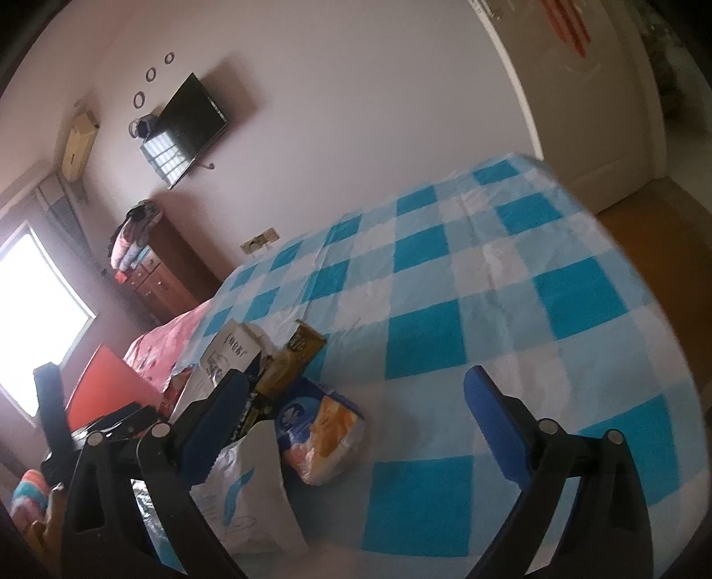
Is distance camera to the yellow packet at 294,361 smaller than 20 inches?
yes
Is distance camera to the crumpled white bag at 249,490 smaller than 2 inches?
no
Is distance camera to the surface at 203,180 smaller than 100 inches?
yes
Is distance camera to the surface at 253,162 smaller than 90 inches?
yes
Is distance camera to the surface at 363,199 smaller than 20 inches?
no
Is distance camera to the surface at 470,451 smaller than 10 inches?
yes
